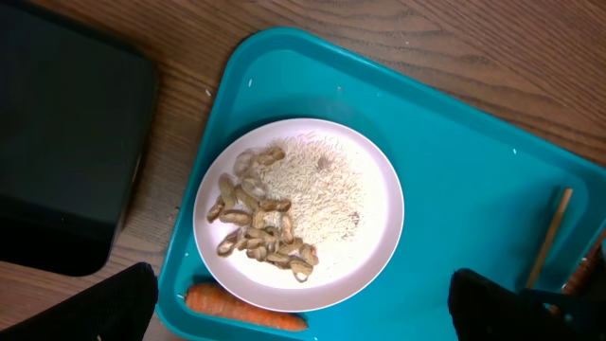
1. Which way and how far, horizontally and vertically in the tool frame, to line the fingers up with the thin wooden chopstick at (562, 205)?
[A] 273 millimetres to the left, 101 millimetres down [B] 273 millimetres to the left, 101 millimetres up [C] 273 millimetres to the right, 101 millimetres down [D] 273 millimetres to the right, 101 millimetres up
[C] 273 millimetres to the right, 101 millimetres down
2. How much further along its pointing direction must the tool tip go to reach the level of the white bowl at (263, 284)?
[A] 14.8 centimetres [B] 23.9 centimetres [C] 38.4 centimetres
[A] 14.8 centimetres
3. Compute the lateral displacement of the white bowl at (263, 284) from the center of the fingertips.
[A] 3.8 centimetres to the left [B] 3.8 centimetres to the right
[A] 3.8 centimetres to the left
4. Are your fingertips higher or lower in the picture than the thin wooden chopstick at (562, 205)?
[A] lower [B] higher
[A] lower
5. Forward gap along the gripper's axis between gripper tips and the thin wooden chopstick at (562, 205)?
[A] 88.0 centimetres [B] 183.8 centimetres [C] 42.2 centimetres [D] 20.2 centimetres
[D] 20.2 centimetres
